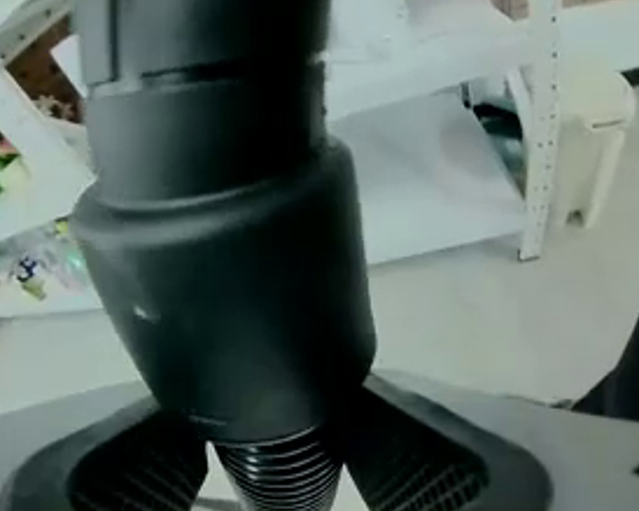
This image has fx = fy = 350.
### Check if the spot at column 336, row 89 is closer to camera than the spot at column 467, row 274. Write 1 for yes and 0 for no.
1

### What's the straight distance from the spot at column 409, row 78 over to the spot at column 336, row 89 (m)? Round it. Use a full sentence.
The spot at column 409, row 78 and the spot at column 336, row 89 sit about 0.12 m from each other.

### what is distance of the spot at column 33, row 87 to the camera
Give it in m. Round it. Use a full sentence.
Relative to the camera, the spot at column 33, row 87 sits at a depth of 1.10 m.

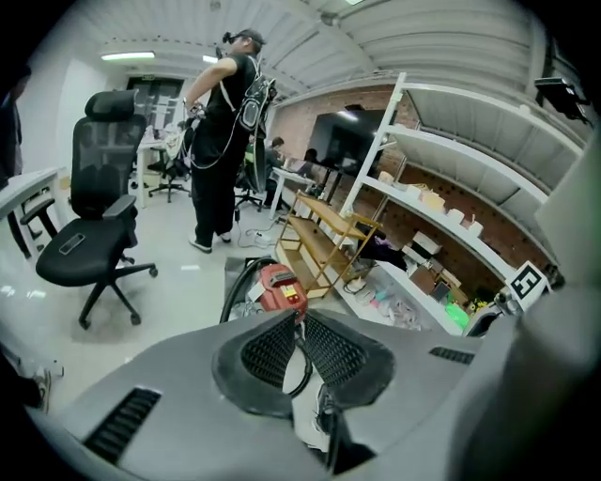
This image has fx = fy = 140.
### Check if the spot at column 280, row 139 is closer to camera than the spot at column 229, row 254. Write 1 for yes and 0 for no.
0

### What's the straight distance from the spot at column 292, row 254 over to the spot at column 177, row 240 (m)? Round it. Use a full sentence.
The spot at column 292, row 254 and the spot at column 177, row 240 sit about 1.18 m from each other.

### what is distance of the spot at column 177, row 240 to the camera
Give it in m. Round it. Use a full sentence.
Relative to the camera, the spot at column 177, row 240 sits at a depth of 1.10 m.

